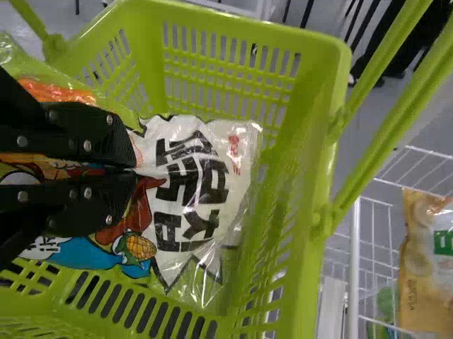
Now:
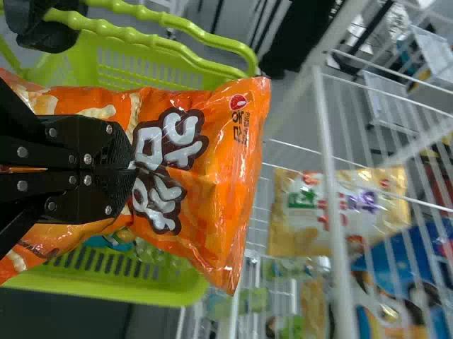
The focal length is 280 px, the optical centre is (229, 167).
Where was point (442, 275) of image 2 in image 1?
out of view
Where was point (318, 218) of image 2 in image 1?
out of view
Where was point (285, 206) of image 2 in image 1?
[429, 250]
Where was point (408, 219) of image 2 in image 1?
out of view
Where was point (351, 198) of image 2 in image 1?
out of view
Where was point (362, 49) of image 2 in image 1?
out of view
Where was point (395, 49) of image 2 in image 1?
out of view
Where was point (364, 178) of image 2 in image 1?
out of view
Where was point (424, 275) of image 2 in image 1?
out of view
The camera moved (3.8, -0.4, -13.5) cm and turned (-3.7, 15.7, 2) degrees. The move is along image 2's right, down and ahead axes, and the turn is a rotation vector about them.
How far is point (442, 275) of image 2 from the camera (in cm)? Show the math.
In image 1: out of view, so can't triangulate
Estimated depth ≈ 32.5 cm
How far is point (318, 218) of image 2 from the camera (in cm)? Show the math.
In image 1: out of view, so can't triangulate
Estimated depth ≈ 48.9 cm
